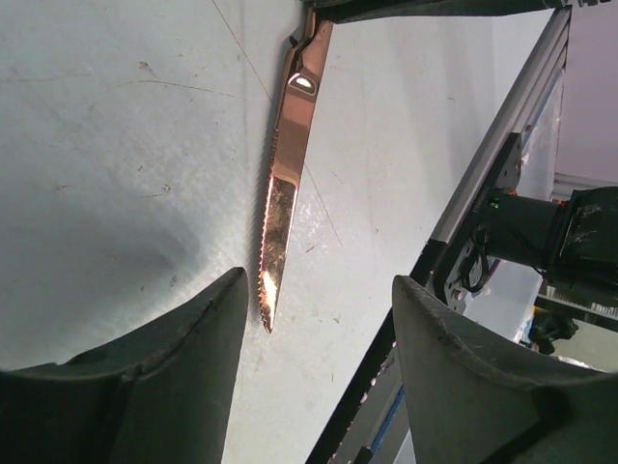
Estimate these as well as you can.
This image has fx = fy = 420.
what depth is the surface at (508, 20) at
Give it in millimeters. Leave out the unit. 344
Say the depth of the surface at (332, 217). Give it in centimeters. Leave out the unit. 21.3
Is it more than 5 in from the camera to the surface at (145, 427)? No
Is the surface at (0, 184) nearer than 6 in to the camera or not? Yes
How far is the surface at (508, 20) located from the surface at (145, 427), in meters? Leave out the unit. 0.400
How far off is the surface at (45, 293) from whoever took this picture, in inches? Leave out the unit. 4.5
